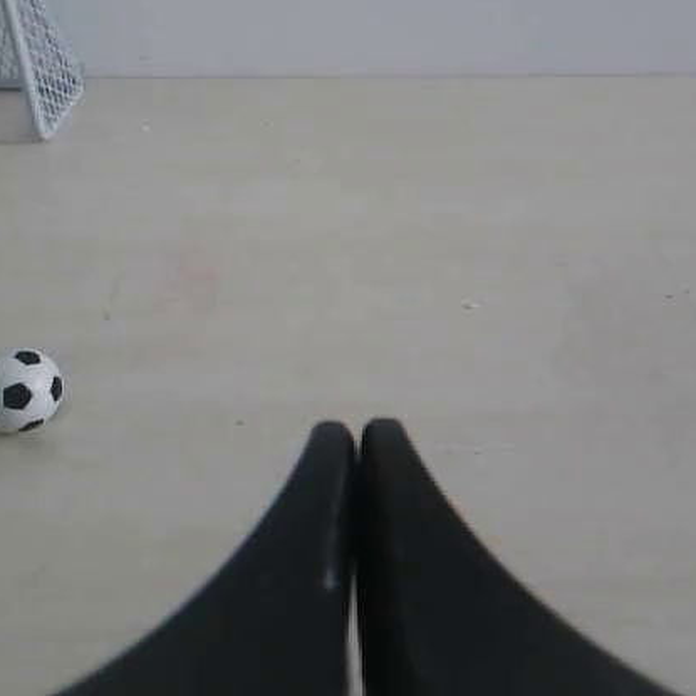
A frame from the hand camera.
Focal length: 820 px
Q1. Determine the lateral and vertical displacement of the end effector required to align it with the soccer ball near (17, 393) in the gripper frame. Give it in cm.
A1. The gripper should go 13.8 cm left and 9.6 cm down.

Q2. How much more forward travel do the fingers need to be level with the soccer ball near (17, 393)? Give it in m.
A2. 0.198 m more.

